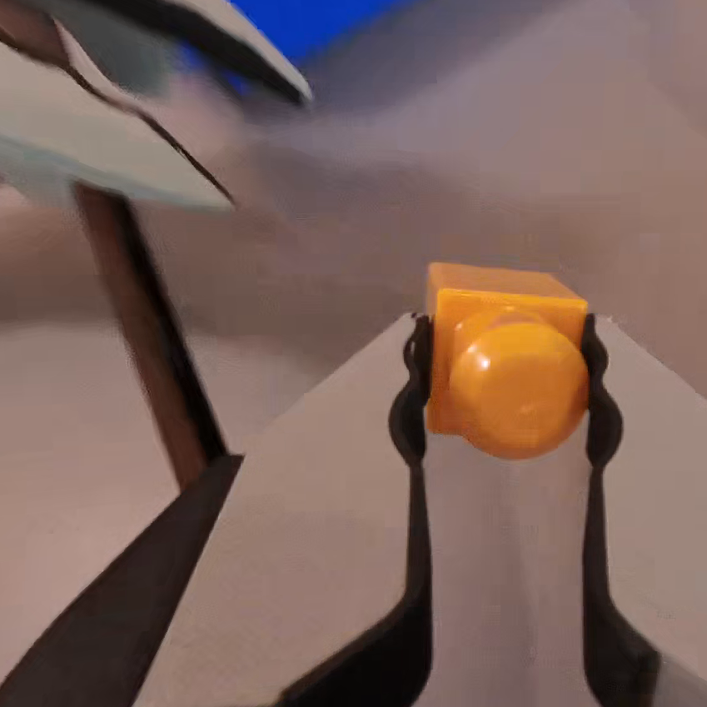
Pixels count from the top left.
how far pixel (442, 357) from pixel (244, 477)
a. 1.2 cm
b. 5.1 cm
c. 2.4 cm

b

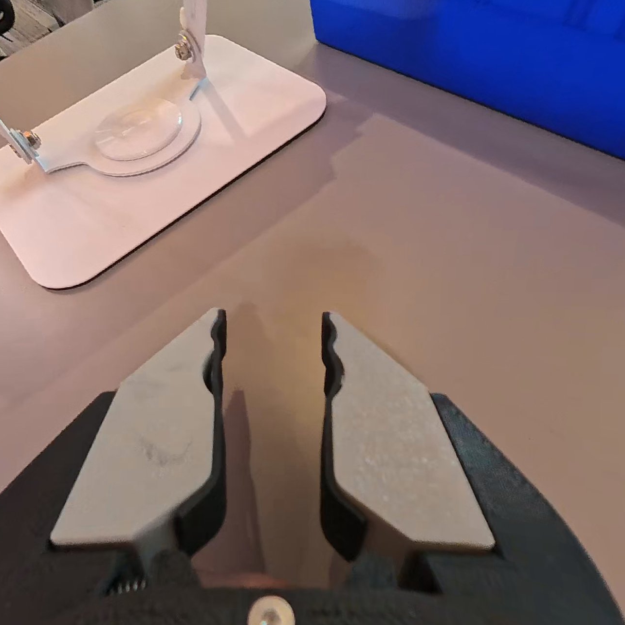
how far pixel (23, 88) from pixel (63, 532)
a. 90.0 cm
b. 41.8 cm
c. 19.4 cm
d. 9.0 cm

b

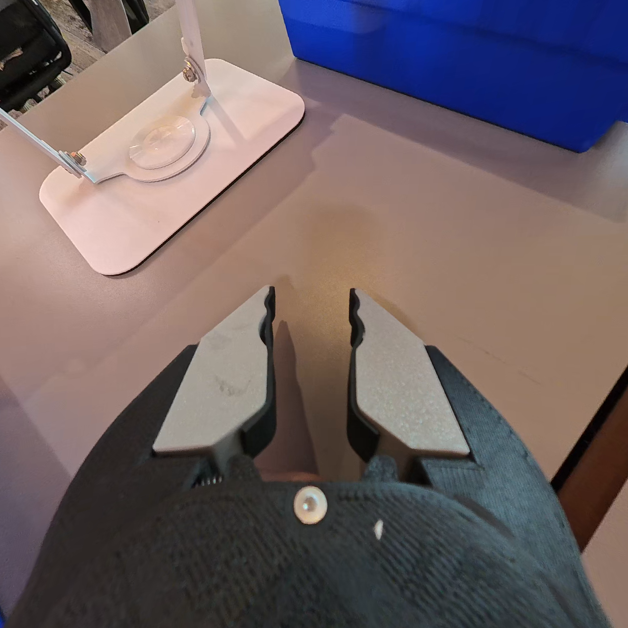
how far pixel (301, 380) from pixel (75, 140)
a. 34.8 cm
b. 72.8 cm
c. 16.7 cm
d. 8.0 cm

a

